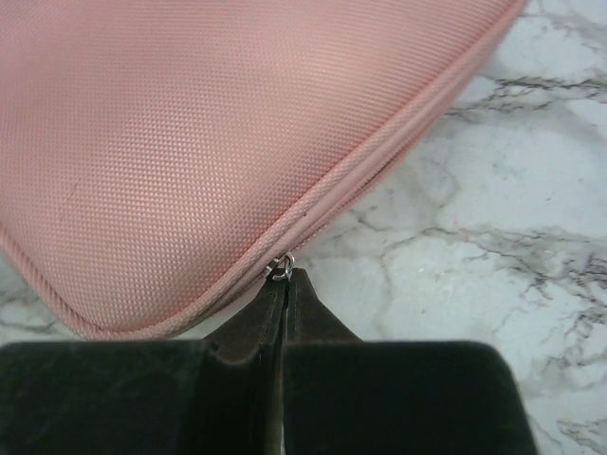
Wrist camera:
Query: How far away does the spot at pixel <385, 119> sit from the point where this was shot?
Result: It's roughly 125 mm from the lens.
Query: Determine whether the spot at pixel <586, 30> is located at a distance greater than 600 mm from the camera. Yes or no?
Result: No.
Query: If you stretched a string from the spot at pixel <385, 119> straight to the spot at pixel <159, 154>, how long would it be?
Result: They're about 75 mm apart.
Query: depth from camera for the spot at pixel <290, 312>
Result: Its depth is about 99 mm.
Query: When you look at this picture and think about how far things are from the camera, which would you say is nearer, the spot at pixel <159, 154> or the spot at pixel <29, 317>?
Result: The spot at pixel <159, 154>, by the look of it.
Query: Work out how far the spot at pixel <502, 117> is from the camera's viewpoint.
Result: I'd estimate 228 mm.
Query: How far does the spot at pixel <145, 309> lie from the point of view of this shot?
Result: Looks like 120 mm.
